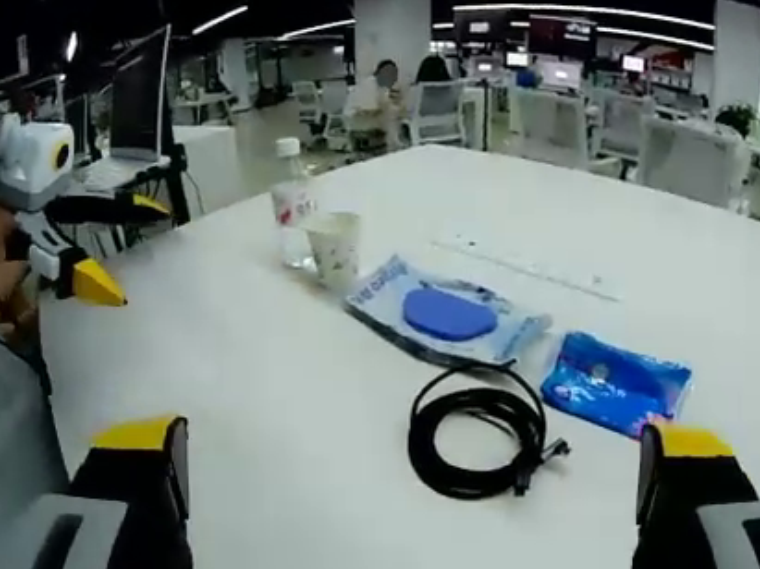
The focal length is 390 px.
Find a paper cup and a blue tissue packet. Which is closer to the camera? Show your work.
Paper cup: at (337, 257), depth: about 46.5 cm
Blue tissue packet: at (603, 385), depth: about 31.3 cm
Compare the depths: 31.3 < 46.5
Closer to the camera: blue tissue packet
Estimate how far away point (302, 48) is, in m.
5.404
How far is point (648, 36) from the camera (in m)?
4.576
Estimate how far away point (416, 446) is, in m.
0.276
